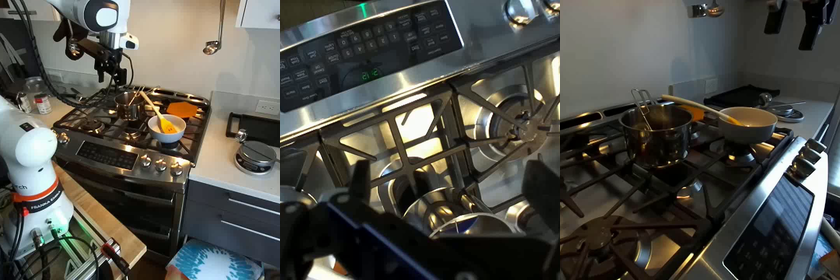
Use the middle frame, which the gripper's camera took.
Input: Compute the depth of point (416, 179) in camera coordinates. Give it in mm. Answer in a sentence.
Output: Relative to the camera, point (416, 179) sits at a depth of 480 mm.
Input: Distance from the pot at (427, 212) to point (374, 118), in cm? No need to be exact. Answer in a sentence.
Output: Measured point to point, point (374, 118) and the pot at (427, 212) are 17 cm apart.
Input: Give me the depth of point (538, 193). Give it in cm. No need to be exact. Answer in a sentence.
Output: Looking through the camera, point (538, 193) is about 15 cm away.
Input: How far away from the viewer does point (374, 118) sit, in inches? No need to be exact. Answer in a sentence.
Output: From the lens, point (374, 118) is about 17 in away.
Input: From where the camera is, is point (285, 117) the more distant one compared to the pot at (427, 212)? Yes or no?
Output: No
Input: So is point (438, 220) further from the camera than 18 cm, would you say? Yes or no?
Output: Yes
